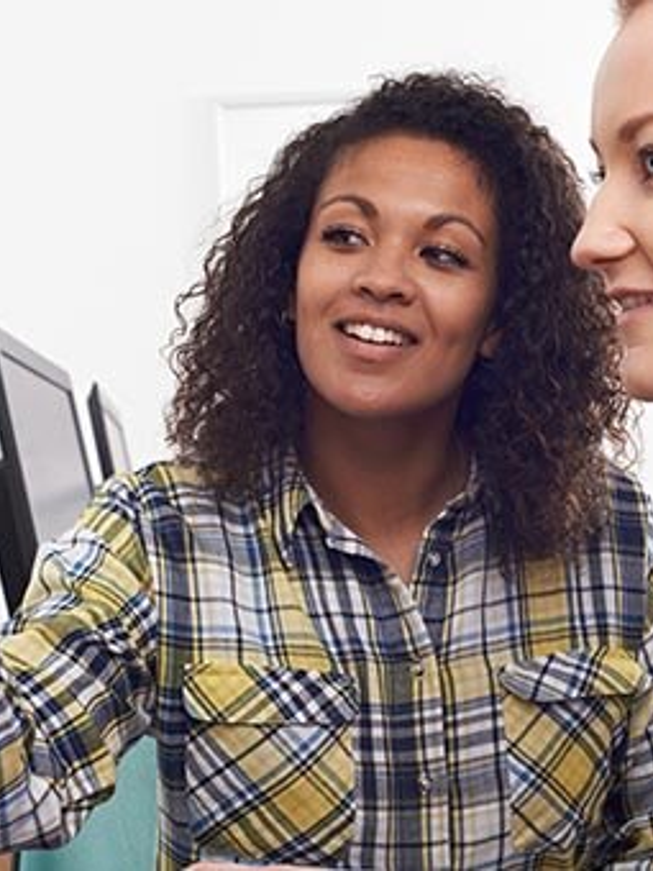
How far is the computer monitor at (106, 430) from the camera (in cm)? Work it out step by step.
Edges: (96, 382), (115, 475)
Actual span: about 12.2 cm
Span in pixels = sqrt((115 - 96)^2 + (475 - 382)^2) = 95 px
Focal length: about 1990 px
Distance = focal length * actual span / span in pixels = 1990 * 12.2 / 95 = 255.6 cm
